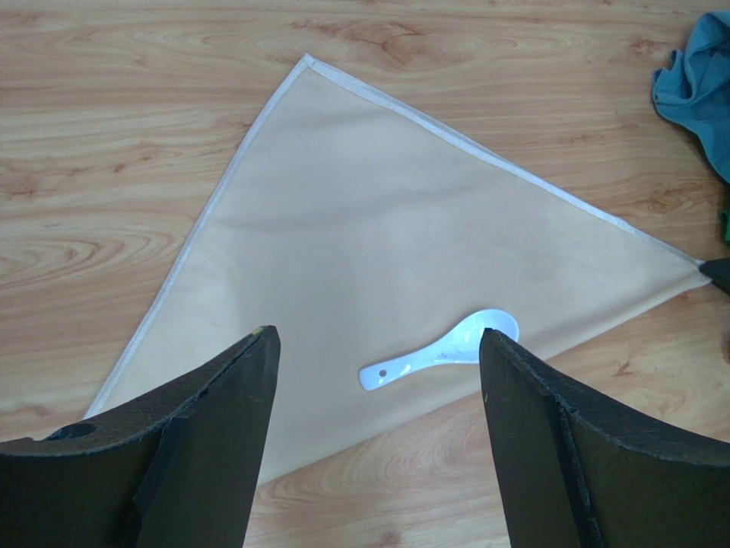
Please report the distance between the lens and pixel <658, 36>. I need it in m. 0.568 m
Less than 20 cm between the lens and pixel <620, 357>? nope
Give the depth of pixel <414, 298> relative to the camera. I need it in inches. 16.8 in
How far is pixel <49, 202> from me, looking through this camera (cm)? 38.5 cm
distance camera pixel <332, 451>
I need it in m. 0.384 m
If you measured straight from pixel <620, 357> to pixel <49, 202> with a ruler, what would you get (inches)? 20.0 in
